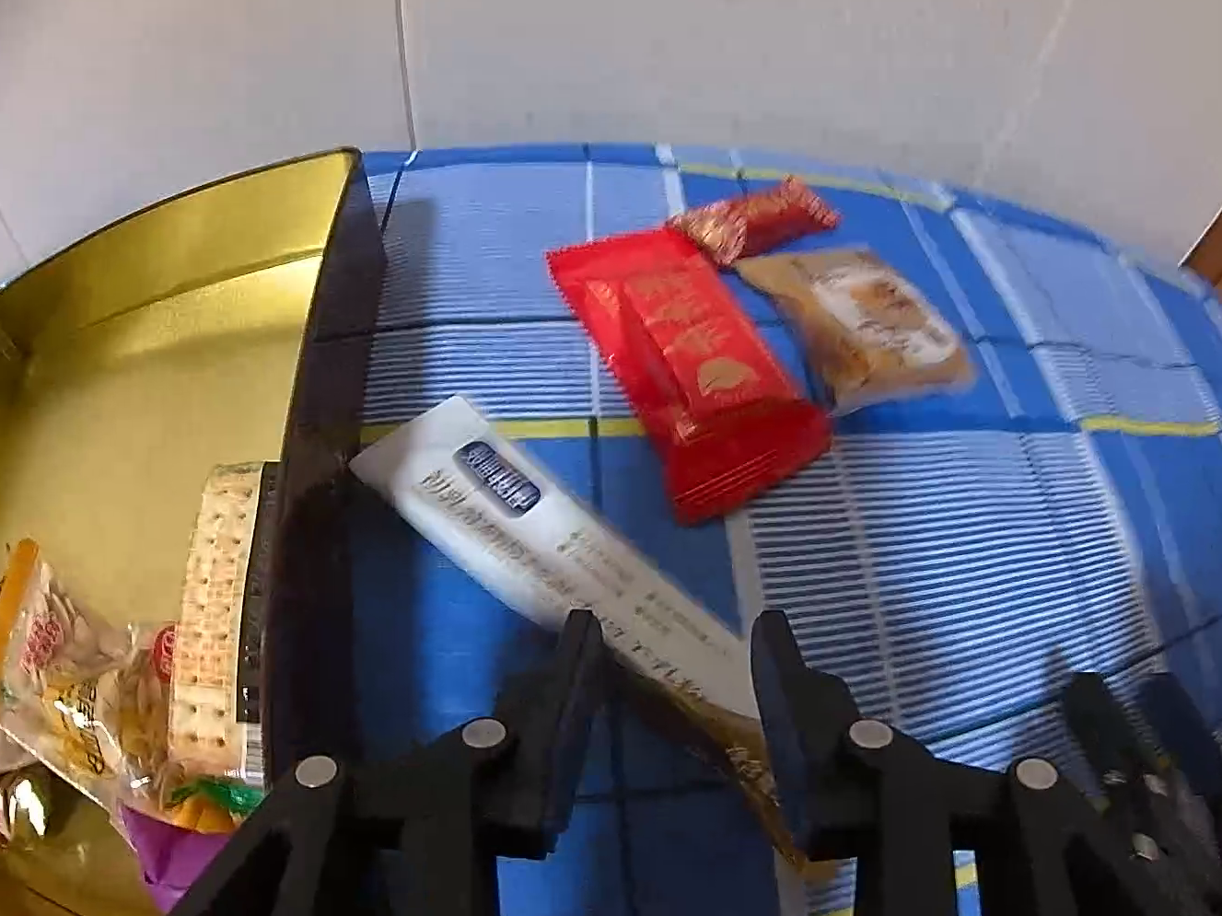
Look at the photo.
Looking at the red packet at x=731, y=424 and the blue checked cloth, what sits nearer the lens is the red packet.
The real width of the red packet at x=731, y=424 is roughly 0.048 m.
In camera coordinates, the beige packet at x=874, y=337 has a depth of 0.178 m.
